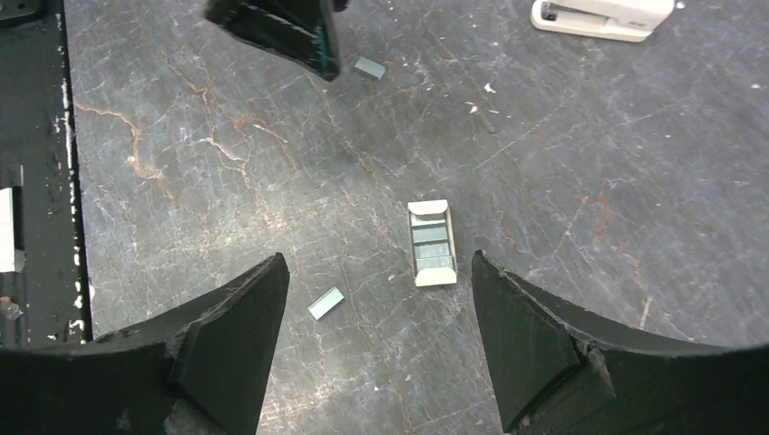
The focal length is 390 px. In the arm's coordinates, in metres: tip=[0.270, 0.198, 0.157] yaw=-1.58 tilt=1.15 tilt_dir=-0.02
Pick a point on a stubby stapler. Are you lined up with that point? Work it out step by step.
Stubby stapler: at (623, 20)
Where the gripper would land if lowered vertically: (375, 293)
Gap right in the image ≈ 0.208 m
Gap up in the image ≈ 0.224 m
Image right, in the arm's axes = (cos(yaw), sin(yaw)) = (cos(-1.58), sin(-1.58)) = (-0.009, -1.000)
Image up, in the arm's axes = (-sin(yaw), cos(yaw)) = (1.000, -0.009)
Move = gap right × image right + gap up × image up = 0.208 × (-0.009, -1.000) + 0.224 × (1.000, -0.009) = (0.222, -0.210) m
New position = tip + move = (0.270, 0.198) + (0.222, -0.210) = (0.492, -0.012) m
Distance to move = √(0.222² + (-0.210)²) = 0.306 m
Lined up (within 0.02 m)? 0.306 ≥ 0.02, so no
